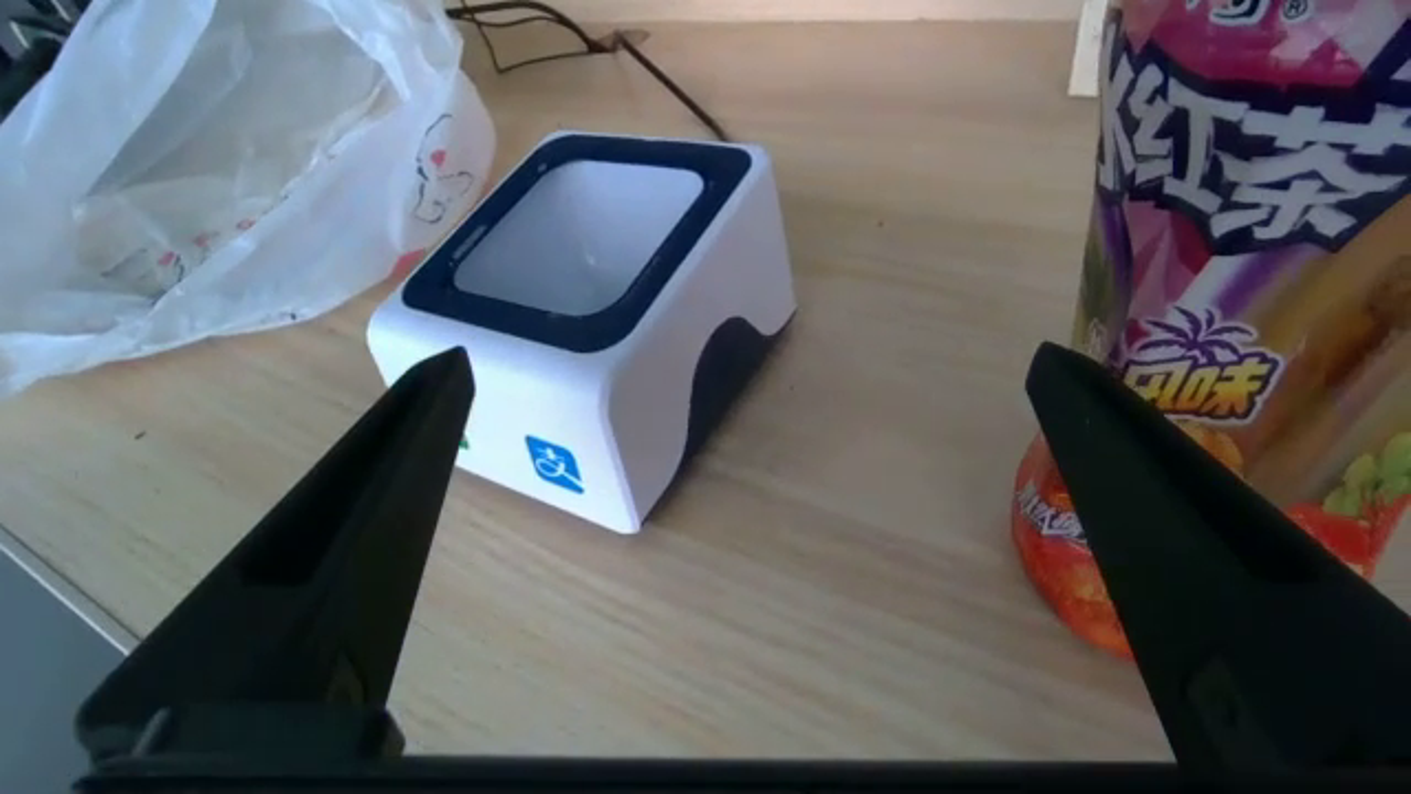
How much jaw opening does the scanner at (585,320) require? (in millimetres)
105

